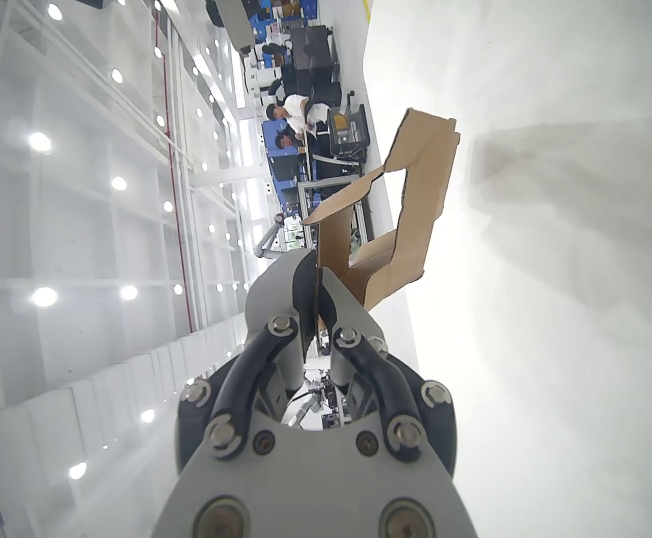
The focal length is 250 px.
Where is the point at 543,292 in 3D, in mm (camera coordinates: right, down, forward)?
(197, 18, 202)

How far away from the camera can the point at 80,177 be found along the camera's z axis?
3.37m

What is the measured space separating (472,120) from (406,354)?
2.69 metres

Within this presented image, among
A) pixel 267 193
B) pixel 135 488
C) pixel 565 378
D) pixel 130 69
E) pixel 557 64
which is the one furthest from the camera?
pixel 267 193

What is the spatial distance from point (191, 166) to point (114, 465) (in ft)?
19.32

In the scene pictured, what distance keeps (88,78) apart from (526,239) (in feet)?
19.67

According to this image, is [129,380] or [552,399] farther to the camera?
[129,380]

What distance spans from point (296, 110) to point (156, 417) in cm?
471.9

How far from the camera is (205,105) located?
6.33m

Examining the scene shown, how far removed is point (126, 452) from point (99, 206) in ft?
11.65

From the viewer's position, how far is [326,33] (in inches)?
136.87

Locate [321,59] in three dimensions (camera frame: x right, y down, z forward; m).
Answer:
(0.057, -3.145, 3.455)

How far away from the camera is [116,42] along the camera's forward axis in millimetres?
3999

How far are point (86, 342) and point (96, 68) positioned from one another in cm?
436.6

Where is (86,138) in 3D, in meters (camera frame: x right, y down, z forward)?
(-3.593, -2.080, 3.499)

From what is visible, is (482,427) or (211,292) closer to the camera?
(482,427)

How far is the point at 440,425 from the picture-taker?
0.06m

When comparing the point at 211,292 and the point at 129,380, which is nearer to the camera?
the point at 129,380

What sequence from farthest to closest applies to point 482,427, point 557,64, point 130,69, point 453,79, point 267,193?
point 267,193, point 130,69, point 482,427, point 453,79, point 557,64

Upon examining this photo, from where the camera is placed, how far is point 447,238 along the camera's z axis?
34.1 centimetres

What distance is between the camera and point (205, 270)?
585.1cm

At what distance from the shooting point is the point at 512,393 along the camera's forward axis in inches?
10.08

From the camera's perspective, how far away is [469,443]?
0.36 metres
